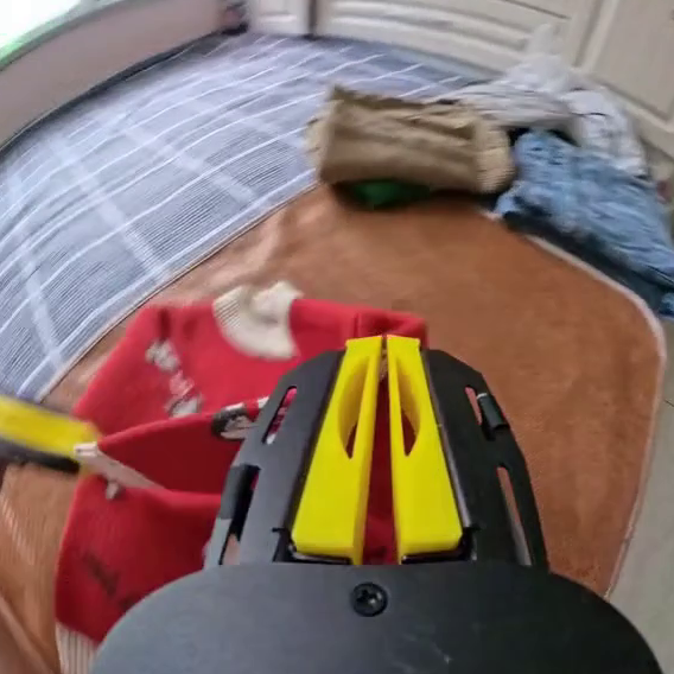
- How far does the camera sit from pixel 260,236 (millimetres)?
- 465 millimetres
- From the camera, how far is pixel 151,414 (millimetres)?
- 305 millimetres
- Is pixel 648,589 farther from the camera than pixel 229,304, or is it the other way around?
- pixel 648,589
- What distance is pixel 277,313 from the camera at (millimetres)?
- 371 millimetres
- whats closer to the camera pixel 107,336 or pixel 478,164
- pixel 107,336
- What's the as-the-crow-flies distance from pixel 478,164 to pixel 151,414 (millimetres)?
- 573 millimetres
